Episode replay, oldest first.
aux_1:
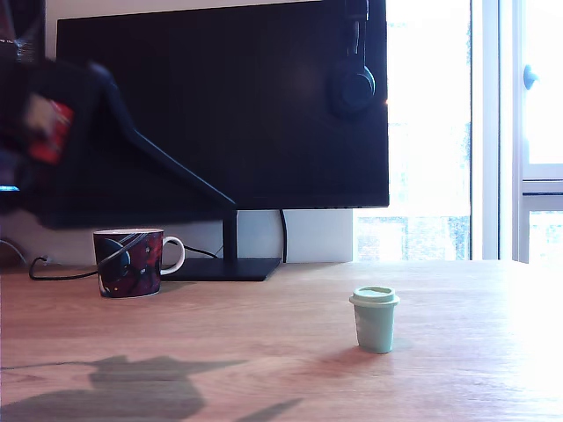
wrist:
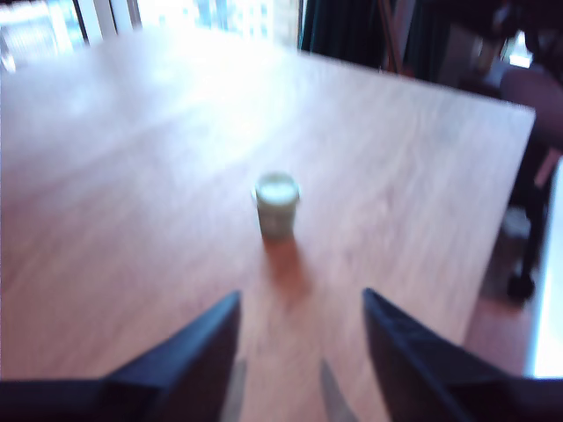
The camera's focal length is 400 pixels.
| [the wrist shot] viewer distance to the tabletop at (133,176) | 38.2 centimetres |
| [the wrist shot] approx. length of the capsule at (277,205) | 5.3 centimetres |
